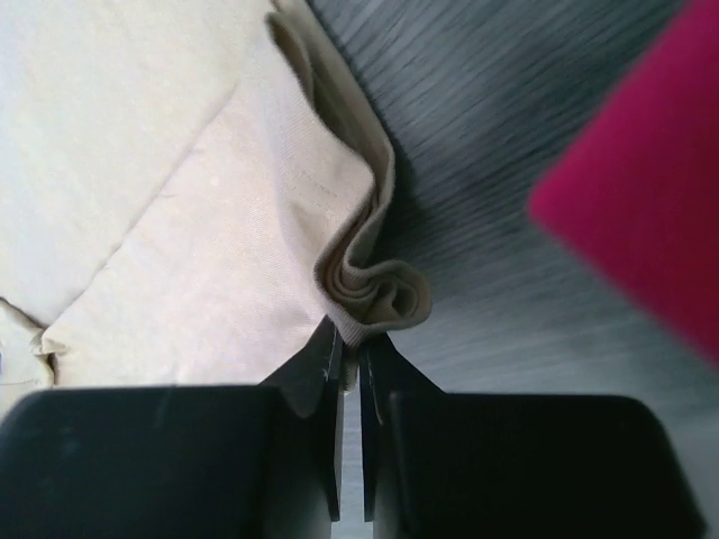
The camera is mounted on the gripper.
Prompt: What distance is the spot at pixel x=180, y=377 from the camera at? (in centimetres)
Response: 29.0 cm

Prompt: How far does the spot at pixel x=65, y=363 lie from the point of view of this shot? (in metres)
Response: 0.418 m

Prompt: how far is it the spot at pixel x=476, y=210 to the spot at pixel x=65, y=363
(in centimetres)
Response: 44.5 cm

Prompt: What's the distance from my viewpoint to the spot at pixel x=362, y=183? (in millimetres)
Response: 131 mm

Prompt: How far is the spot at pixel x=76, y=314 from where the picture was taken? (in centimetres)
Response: 33.3 cm

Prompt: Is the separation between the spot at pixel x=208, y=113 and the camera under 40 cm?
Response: yes

